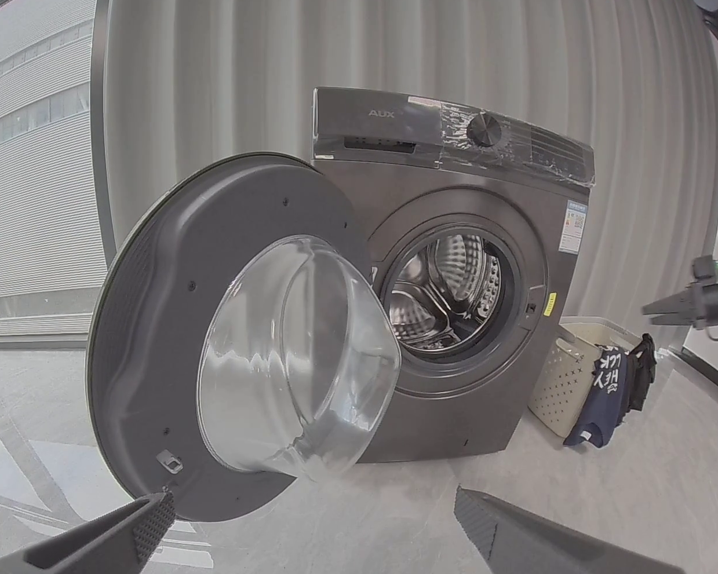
Query: Estimate depth: point (75,119).
A. 102 millimeters
B. 207 millimeters
C. 418 millimeters
D. 843 millimeters
Result: D. 843 millimeters
Query: point (554,410) or point (500,167) nearer to camera
A. point (554,410)
B. point (500,167)
Result: B. point (500,167)
Query: Of point (383,270) and point (137,114), which is a longer way from the camera?
A. point (383,270)
B. point (137,114)
Result: B. point (137,114)
